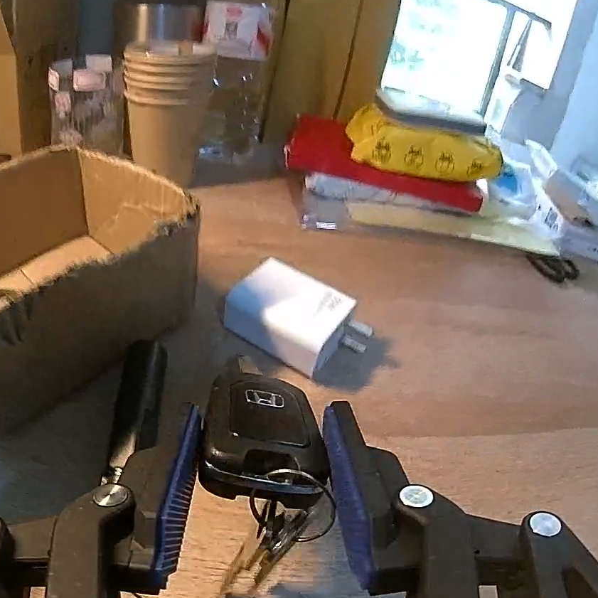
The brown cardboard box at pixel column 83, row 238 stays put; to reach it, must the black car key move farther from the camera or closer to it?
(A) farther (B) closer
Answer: (A) farther
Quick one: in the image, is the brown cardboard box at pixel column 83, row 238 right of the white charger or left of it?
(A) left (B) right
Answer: (A) left
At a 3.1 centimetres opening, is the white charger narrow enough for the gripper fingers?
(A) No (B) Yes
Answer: (A) No
